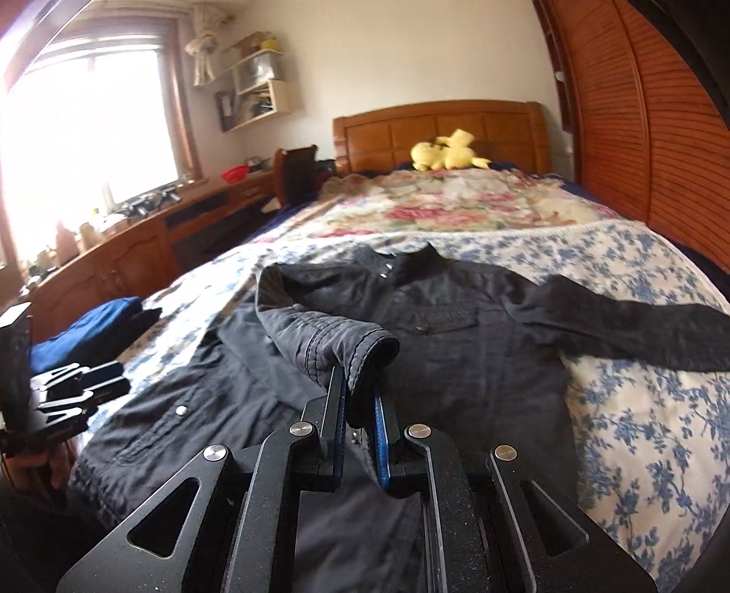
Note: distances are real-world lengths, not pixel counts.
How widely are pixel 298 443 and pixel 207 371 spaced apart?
0.36 m

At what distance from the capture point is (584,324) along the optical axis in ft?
0.87

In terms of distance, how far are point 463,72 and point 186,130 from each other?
1950 mm

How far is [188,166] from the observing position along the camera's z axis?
160.0 cm

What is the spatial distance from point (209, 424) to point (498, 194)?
51.00 inches

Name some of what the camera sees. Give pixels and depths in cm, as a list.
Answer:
- desk [137,247]: 98.2 cm

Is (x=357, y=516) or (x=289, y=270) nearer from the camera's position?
(x=357, y=516)

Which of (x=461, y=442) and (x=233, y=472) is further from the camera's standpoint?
(x=461, y=442)

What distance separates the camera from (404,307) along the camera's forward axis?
1.428 ft

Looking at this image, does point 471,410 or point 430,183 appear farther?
point 430,183

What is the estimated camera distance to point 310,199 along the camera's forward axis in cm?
144.4

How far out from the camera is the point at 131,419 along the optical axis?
0.851 feet

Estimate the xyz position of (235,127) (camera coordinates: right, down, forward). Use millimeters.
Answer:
(-964, -1406, 1782)

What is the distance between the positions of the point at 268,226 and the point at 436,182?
0.88 m

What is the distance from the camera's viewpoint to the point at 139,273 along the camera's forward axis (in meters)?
1.01

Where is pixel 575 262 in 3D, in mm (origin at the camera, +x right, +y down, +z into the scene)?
(445, -82, 439)

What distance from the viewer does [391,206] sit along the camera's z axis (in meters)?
1.11

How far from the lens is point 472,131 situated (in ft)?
4.68
